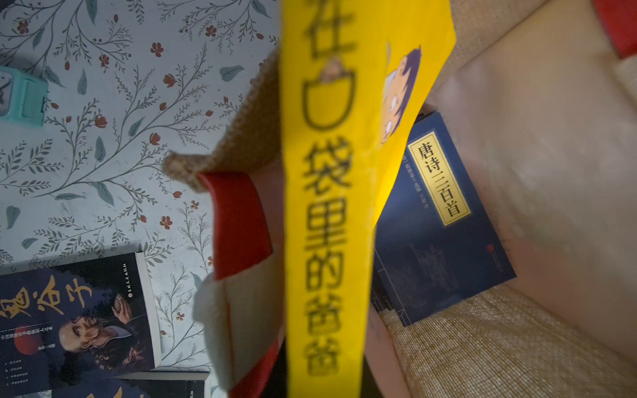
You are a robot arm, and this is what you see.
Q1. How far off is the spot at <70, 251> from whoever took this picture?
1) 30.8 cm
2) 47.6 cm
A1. 1

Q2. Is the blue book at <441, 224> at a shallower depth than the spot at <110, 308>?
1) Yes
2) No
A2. 1

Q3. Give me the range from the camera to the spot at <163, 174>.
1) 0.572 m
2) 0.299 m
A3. 2

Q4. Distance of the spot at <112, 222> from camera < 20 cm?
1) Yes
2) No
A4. 2

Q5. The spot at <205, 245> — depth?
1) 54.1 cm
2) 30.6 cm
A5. 2

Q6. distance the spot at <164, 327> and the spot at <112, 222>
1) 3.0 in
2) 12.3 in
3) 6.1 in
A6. 3

